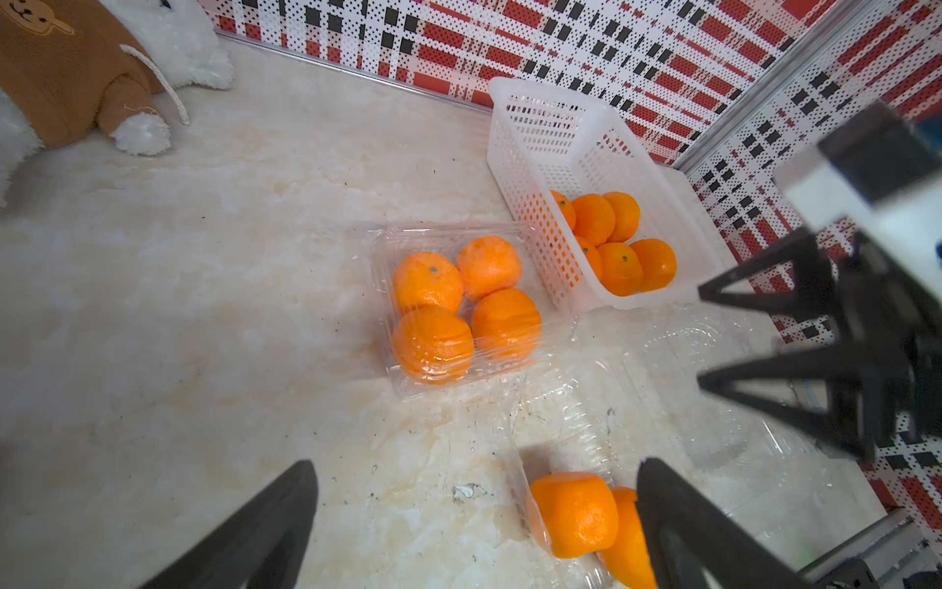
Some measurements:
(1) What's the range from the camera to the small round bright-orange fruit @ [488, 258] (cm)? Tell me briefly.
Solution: The small round bright-orange fruit @ [488, 258] lies at roughly 35.0 cm from the camera.
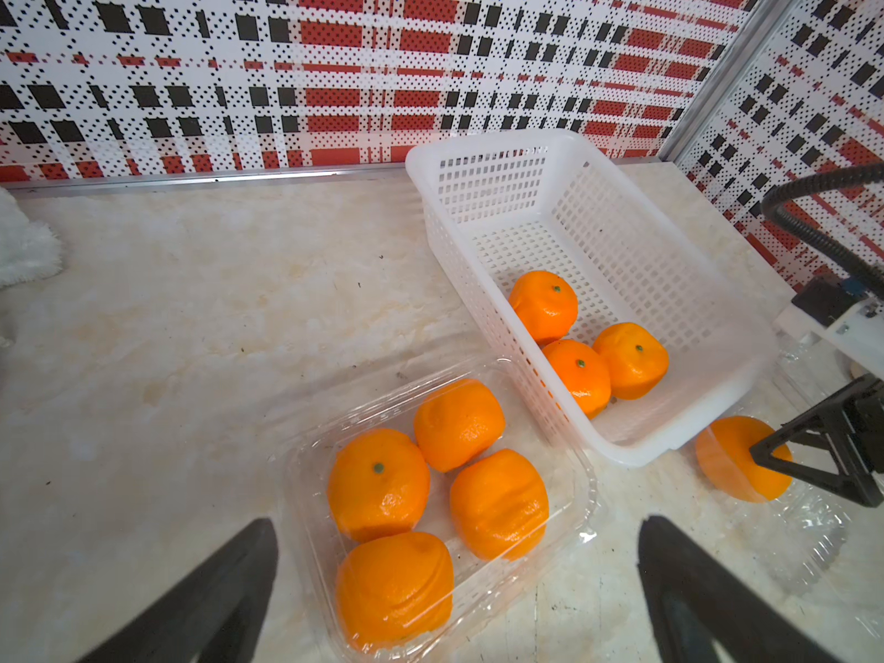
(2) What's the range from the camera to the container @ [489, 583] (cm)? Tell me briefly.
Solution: The container @ [489, 583] lies at roughly 28.9 cm from the camera.
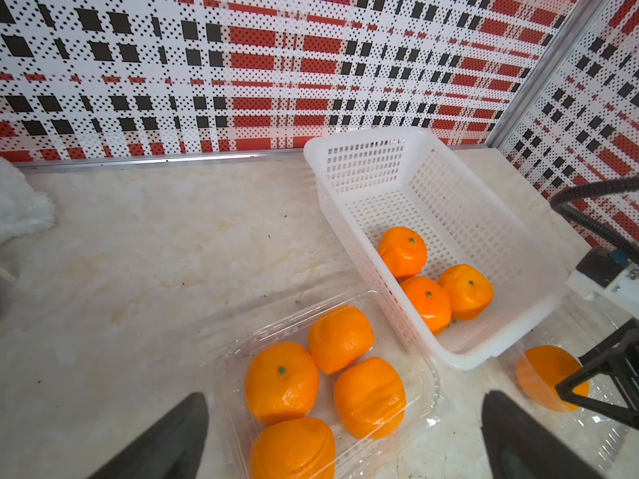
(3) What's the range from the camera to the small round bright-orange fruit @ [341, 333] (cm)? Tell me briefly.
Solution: The small round bright-orange fruit @ [341, 333] lies at roughly 29.7 cm from the camera.
